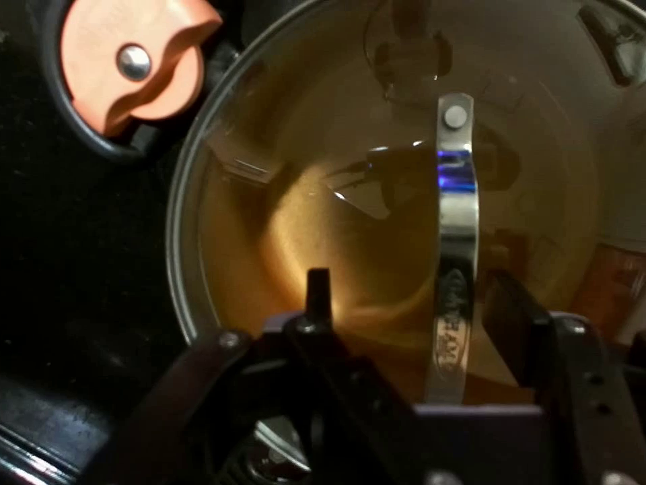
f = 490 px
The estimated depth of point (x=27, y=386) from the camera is 0.418 metres.
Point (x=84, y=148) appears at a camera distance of 0.353 metres.
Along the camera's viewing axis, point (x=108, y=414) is 0.417 metres out.
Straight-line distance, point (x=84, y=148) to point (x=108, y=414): 0.224 metres.
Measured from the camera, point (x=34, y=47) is 0.337 metres away.
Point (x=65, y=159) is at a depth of 0.357 metres.
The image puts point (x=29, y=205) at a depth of 0.370 metres.
